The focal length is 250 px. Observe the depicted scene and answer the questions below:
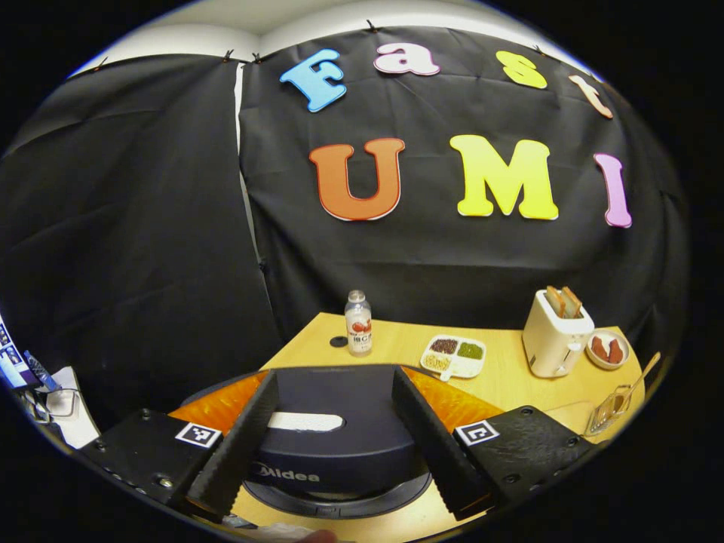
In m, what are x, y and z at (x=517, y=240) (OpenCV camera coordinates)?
(0.471, -0.103, 0.609)

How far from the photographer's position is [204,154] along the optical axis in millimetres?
609

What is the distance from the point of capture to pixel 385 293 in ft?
2.508

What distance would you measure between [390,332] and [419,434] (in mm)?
574

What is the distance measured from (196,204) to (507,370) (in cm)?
103.8

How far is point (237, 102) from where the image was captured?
0.643 meters

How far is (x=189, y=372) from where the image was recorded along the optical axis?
66.5cm

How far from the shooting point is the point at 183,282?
64.4 cm

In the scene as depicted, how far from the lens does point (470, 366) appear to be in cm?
45.2

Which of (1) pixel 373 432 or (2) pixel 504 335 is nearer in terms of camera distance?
(1) pixel 373 432

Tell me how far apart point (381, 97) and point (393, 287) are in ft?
2.406

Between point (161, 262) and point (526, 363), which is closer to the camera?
point (526, 363)

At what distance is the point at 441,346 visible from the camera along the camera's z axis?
1.783 feet

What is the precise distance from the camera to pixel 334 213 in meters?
0.749

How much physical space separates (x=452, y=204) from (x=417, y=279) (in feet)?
0.915

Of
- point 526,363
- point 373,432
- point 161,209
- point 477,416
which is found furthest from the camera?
point 161,209

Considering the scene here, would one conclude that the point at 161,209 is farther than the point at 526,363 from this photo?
Yes

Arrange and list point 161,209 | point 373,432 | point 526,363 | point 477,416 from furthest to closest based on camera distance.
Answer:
point 161,209 > point 526,363 > point 373,432 > point 477,416

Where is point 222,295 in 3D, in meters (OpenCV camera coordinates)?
(-0.514, 0.100, 0.778)

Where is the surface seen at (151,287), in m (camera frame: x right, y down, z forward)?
(-0.661, 0.058, 0.544)

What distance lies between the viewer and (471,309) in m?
0.707

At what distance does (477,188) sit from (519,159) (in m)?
0.196

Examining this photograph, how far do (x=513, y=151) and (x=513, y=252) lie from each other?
35.5 centimetres
